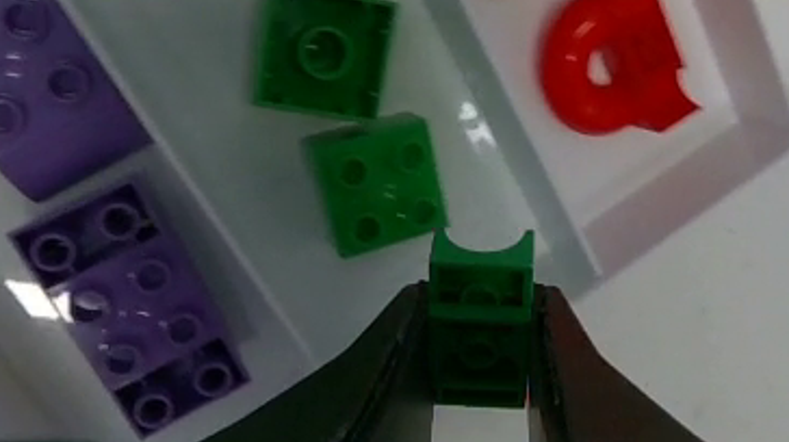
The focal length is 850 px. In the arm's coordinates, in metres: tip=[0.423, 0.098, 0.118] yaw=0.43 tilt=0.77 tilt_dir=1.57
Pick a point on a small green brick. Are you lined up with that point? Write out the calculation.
Small green brick: pixel (477, 284)
Spot straight below the gripper: (376, 207)
Offset right in the picture ≈ -0.006 m (measured parallel to the ground, though from here the point appears right of the landing spot)
Offset up in the picture ≈ 0.008 m (measured parallel to the ground, though from here the point appears below the landing spot)
Picture right, in the arm's axes = (cos(yaw), sin(yaw)) = (cos(0.43), sin(0.43)) = (0.909, 0.417)
Picture up, in the arm's axes = (-sin(yaw), cos(yaw)) = (-0.417, 0.909)
Move = offset right × picture right + offset up × picture up = -0.006 × (0.909, 0.417) + 0.008 × (-0.417, 0.909) = (-0.009, 0.005) m
Target = tip + move = (0.423, 0.098) + (-0.009, 0.005) = (0.414, 0.103) m
Distance to move = √((-0.009)² + 0.005²) = 0.010 m
Lined up (within 0.02 m)? 0.010 < 0.02, so yes
